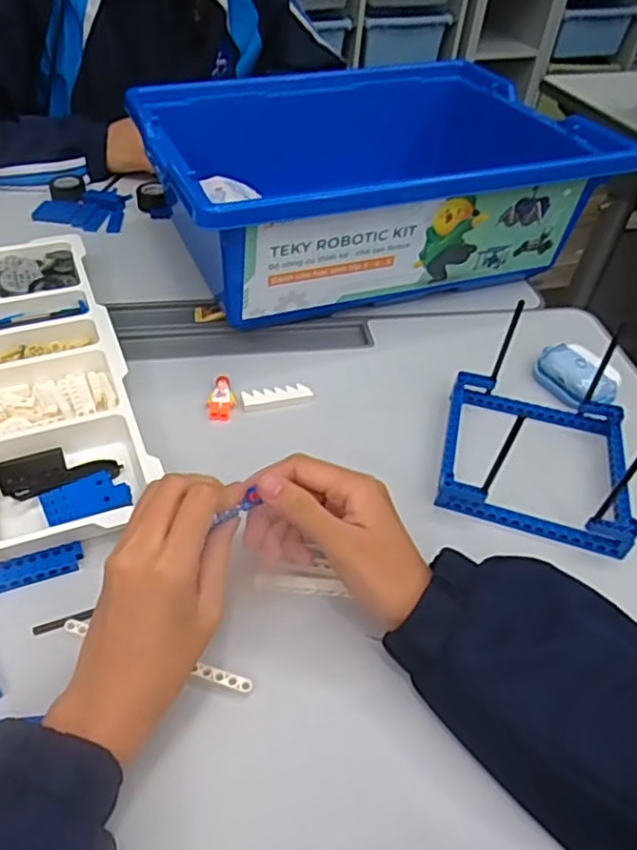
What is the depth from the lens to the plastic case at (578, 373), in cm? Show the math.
Edges: (539, 352), (613, 402)
Actual size across the line of sight ≈ 7.6 cm
Apparent size = sqrt((613 - 539)^2 + (402 - 352)^2) = 89 px
Focal length ≈ 630 px
Depth = focal length * actual size / apparent size = 630 * 7.6 / 89 = 53.8 cm
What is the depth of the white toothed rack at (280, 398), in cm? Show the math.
Edges: (240, 401), (311, 390)
Actual size across the line of sight ≈ 6.0 cm
Apparent size = sqrt((311 - 240)^2 + (401 - 390)^2) = 72 px
Depth = focal length * actual size / apparent size = 630 * 6.0 / 72 = 52.5 cm
